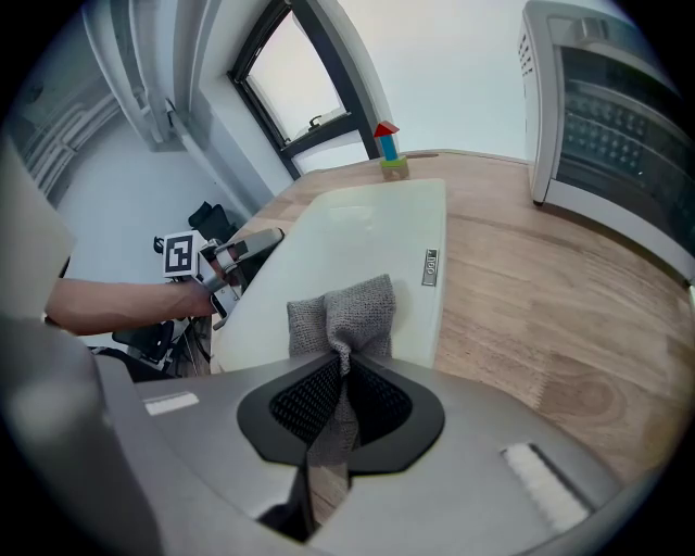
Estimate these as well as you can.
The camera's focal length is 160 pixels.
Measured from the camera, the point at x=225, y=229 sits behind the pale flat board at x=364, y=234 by 135cm.
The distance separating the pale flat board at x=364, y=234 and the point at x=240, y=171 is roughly 181cm.
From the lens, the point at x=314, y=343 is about 11cm away.
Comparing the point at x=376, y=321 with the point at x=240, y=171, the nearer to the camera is the point at x=376, y=321.
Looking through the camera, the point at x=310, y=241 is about 21cm away.
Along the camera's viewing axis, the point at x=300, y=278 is 18cm out.
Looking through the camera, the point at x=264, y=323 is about 16cm away.
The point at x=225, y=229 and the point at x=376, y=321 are 203cm apart.
